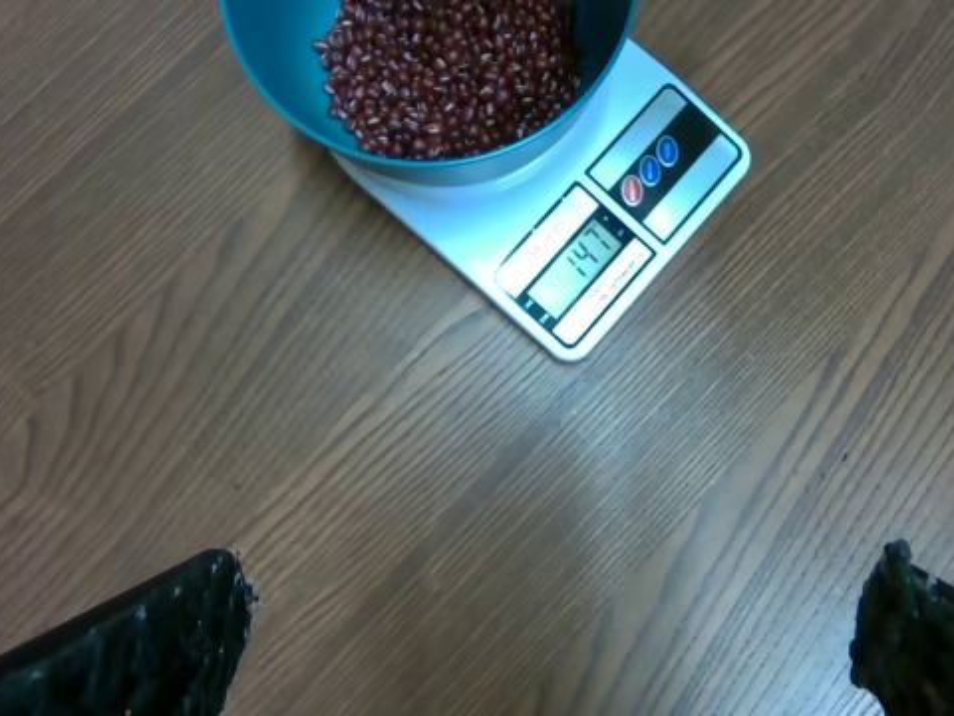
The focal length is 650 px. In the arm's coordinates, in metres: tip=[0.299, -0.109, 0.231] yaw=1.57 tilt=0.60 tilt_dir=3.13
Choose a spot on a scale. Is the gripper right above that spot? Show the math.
Scale: pixel (609, 251)
Going straight down, the gripper lands at: (555, 494)
Offset right in the image ≈ 0.026 m
Offset up in the image ≈ 0.123 m
Image right, in the arm's axes = (cos(yaw), sin(yaw)) = (cos(1.57), sin(1.57)) = (0.001, 1.000)
Image up, in the arm's axes = (-sin(yaw), cos(yaw)) = (-1.000, 0.001)
Move = offset right * image right + offset up * image up = 0.026 * (0.001, 1.000) + 0.123 * (-1.000, 0.001) = (-0.123, 0.026) m
New position = tip + move = (0.299, -0.109) + (-0.123, 0.026) = (0.176, -0.083) m
Distance to move = sqrt((-0.123)^2 + 0.026^2) = 0.126 m
Lined up (within 0.02 m)? 0.126 >= 0.02, so no
